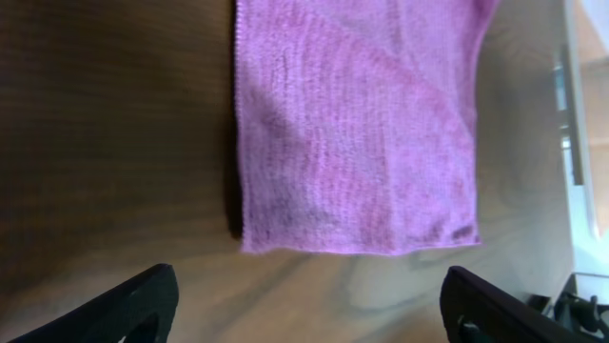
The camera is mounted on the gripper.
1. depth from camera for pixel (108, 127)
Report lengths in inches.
4.7 inches, roughly.
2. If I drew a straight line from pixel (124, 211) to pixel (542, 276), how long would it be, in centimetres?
Best guess: 66.8 centimetres.
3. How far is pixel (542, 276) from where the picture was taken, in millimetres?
Its depth is about 541 millimetres.
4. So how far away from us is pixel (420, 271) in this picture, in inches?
About 10.4 inches from the camera.
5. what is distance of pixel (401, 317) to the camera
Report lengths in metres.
Maybe 0.243 metres.
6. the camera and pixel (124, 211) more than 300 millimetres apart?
No
